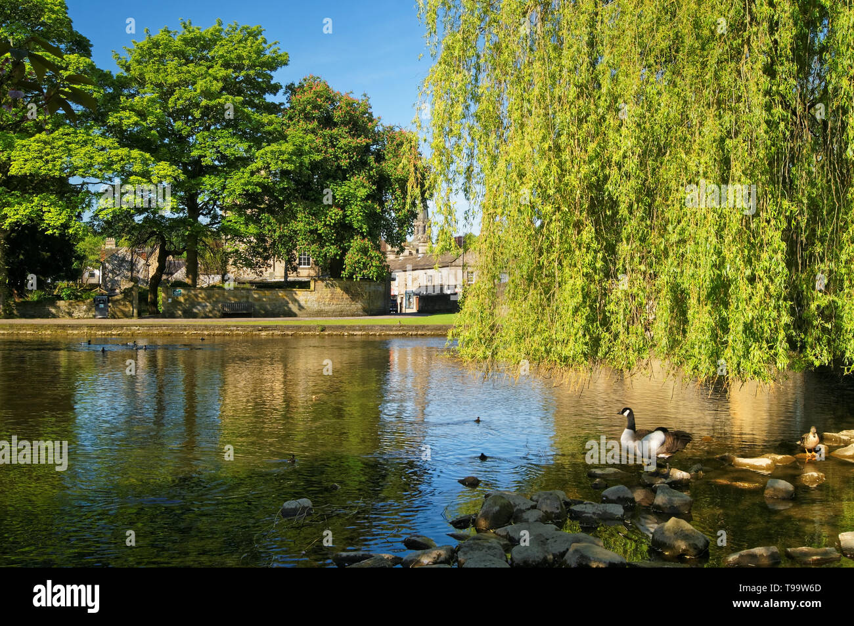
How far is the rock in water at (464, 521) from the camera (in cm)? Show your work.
Opposite edges: (449, 522), (476, 518)
Physical size: about 32.5 cm
Apparent size = sqrt((476 - 449)^2 + (522 - 518)^2) = 27 px
Focal length: about 680 px
Depth = focal length * physical size / apparent size = 680 * 32.5 / 27 = 818.5 cm
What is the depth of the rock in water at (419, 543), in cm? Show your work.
Opposite edges: (403, 543), (435, 543)
Physical size: about 35.4 cm
Apparent size = 435 - 403 = 32 px
Depth = focal length * physical size / apparent size = 680 * 35.4 / 32 = 752.2 cm
